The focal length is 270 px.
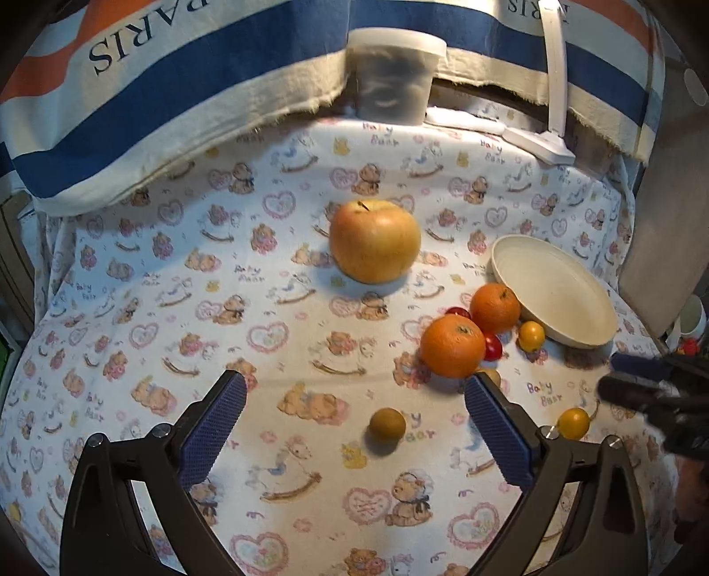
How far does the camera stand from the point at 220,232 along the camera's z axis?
27.7 cm

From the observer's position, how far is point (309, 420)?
0.554 feet

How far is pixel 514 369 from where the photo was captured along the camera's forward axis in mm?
204

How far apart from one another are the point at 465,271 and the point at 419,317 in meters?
0.104

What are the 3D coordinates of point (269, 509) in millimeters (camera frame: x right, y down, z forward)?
(-50, 128, 121)

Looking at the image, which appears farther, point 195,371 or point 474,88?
point 474,88

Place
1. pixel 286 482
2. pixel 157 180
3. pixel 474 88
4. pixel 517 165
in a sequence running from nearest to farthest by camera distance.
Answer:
pixel 286 482 → pixel 157 180 → pixel 517 165 → pixel 474 88

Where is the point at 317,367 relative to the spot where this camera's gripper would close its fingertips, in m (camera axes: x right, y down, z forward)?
(-0.027, 0.020, 0.070)

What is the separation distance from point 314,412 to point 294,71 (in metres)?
0.264

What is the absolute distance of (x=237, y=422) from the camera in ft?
0.531

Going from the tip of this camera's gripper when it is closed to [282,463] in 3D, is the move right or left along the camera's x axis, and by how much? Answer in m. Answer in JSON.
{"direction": "left", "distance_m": 0.044}

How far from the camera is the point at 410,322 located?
0.784 feet

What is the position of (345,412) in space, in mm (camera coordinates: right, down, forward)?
(-5, 80, 175)

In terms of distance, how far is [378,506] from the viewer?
128mm

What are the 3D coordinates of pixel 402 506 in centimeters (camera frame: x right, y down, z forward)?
(3.0, 12.8, 12.8)

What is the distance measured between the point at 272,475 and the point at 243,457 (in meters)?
0.023

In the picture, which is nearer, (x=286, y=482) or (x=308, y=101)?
(x=286, y=482)

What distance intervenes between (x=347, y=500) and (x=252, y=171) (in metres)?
0.292

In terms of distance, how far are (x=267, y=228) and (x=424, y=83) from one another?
235 millimetres

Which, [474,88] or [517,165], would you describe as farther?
[474,88]

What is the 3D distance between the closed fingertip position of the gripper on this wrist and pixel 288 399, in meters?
0.077

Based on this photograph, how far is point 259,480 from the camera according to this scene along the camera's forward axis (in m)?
0.134

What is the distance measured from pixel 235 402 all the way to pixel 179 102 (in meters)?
0.234

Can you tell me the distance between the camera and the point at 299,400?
0.589ft

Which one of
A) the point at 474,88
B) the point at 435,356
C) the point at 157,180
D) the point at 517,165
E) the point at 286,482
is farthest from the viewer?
the point at 474,88

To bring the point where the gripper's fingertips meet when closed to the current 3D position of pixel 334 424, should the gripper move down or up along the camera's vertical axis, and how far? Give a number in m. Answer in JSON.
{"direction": "down", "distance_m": 0.052}

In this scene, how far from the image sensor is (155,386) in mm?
170
